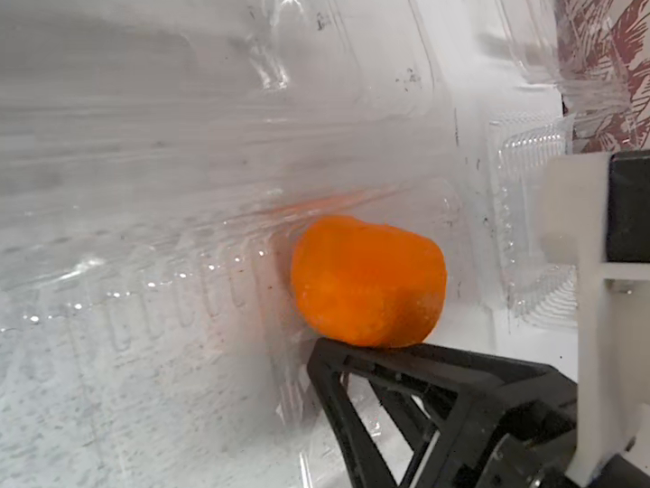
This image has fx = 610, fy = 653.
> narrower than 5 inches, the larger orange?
yes
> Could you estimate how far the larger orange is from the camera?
Around 8.6 inches.
